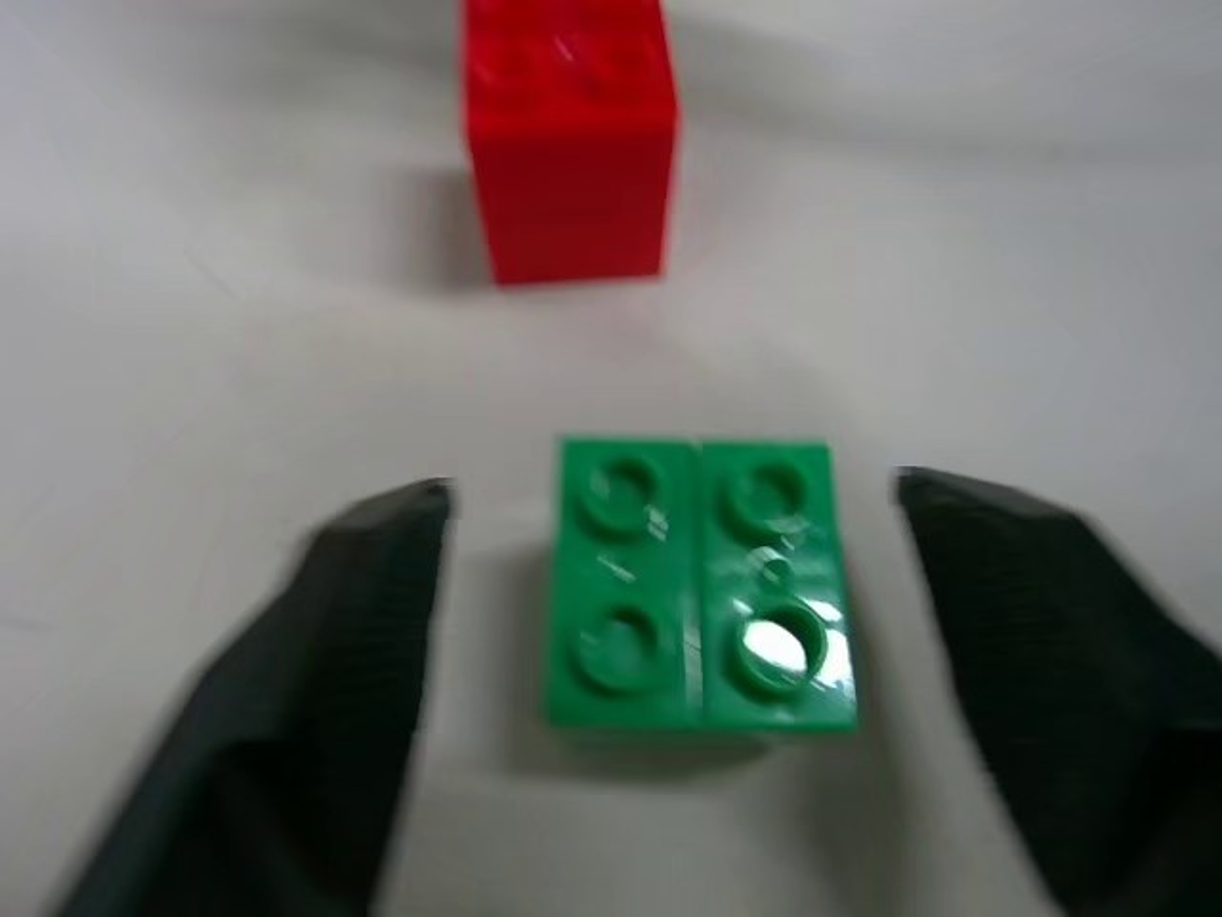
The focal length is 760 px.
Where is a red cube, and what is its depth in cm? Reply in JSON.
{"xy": [569, 106], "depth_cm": 10.7}
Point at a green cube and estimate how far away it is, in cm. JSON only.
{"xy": [701, 610], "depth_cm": 8.8}
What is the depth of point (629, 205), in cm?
12.1
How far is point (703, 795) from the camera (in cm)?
10.2
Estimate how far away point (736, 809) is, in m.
0.101
